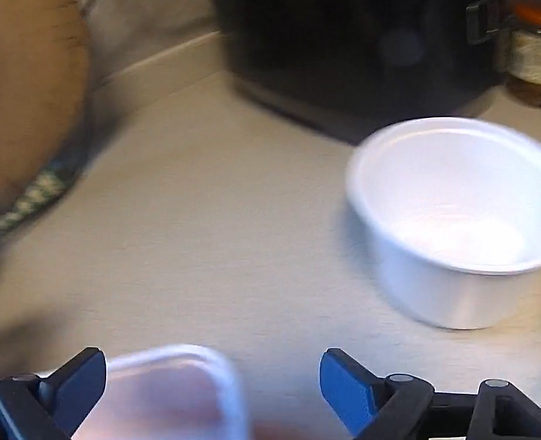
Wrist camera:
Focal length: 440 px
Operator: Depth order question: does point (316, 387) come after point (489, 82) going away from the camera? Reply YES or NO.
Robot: NO.
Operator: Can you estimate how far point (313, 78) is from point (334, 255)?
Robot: Roughly 0.173 m.
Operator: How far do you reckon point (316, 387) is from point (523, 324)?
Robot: Roughly 0.141 m.
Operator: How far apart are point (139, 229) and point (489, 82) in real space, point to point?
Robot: Roughly 0.374 m.
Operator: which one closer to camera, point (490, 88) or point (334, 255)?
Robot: Point (334, 255).
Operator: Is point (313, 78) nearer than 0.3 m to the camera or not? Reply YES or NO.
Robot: NO.
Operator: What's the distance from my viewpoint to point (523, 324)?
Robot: Roughly 0.245 m.
